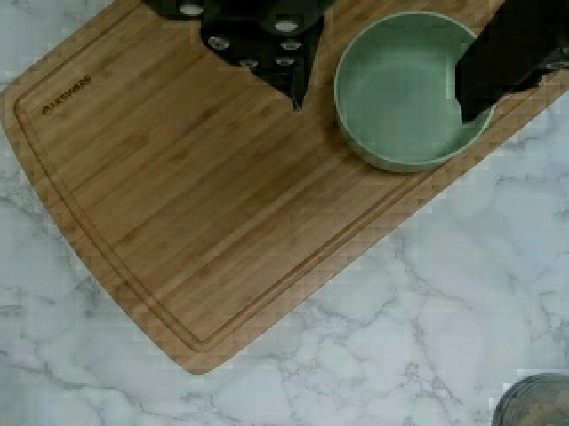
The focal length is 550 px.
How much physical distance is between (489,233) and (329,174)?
0.448 feet

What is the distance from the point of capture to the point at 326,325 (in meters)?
0.441

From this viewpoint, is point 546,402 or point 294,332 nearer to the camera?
point 546,402

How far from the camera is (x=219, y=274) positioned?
17.02 inches

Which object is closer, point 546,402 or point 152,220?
point 546,402

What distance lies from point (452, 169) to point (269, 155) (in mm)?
146

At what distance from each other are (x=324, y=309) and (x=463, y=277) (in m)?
0.113

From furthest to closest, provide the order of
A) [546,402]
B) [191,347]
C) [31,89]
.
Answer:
[31,89] > [191,347] > [546,402]

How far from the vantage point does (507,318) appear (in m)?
0.435

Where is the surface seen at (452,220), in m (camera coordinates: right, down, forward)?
(0.135, 0.006, 0.445)

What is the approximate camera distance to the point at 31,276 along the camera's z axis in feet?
1.498

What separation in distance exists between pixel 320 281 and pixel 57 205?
0.728 ft

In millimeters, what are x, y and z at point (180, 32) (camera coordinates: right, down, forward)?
(-87, -151, 456)

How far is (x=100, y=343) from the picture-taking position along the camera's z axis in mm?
448

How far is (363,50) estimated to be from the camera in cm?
41.9

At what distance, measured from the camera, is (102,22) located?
466 millimetres

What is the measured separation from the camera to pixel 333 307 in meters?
0.442

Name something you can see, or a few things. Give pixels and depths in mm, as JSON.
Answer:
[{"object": "cutting board", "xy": [185, 194], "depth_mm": 440}, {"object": "pale green bowl", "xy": [402, 87], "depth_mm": 436}]
